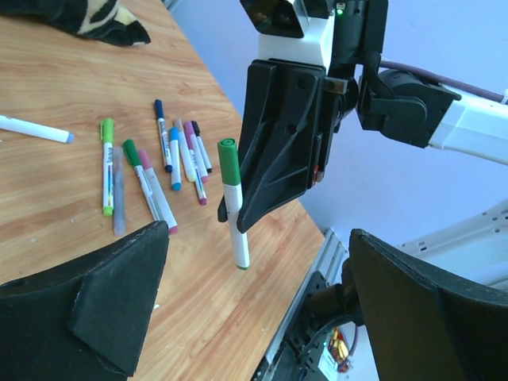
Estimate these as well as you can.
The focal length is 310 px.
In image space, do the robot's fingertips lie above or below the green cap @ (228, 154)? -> below
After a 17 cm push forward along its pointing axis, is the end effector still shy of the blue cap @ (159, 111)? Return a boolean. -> true
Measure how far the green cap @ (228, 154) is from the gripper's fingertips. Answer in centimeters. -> 6.4 cm
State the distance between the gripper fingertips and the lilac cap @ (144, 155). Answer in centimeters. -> 30.9 cm
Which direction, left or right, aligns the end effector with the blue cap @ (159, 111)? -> left
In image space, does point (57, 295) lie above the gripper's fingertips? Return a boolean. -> false
